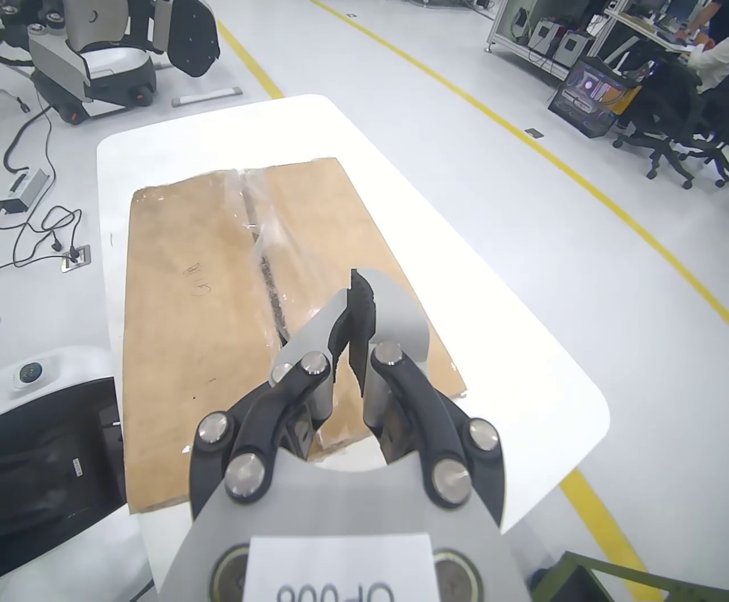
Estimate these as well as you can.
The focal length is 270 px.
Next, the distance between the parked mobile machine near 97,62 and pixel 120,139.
The segment joining the parked mobile machine near 97,62 and pixel 120,139 has a length of 157 cm.
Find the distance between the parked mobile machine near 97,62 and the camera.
Along the camera's viewing axis, the parked mobile machine near 97,62 is 142 cm out.
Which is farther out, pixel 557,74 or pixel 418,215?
Of pixel 557,74 and pixel 418,215, the camera is farther from pixel 557,74.
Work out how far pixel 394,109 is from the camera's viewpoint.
The camera depth at pixel 394,109 is 190 cm.
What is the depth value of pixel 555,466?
Along the camera's viewing axis, pixel 555,466 is 33 cm out.
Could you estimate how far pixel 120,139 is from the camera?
The camera depth at pixel 120,139 is 60 cm.
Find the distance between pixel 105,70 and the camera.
The distance between the lens and pixel 105,70 is 142 cm.
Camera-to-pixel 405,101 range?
In this image, the depth of pixel 405,101 is roughly 197 cm.
